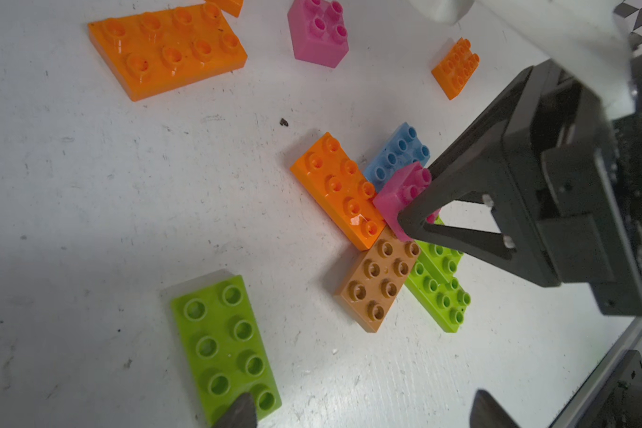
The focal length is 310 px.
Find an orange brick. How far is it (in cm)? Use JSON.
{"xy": [165, 49], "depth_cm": 15.1}
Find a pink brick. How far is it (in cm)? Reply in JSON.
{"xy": [319, 34], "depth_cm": 19.8}
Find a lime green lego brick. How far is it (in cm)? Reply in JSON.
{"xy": [212, 314], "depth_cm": 14.4}
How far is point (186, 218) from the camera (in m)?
0.155
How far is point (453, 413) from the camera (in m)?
0.225
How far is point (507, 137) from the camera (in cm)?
11.5
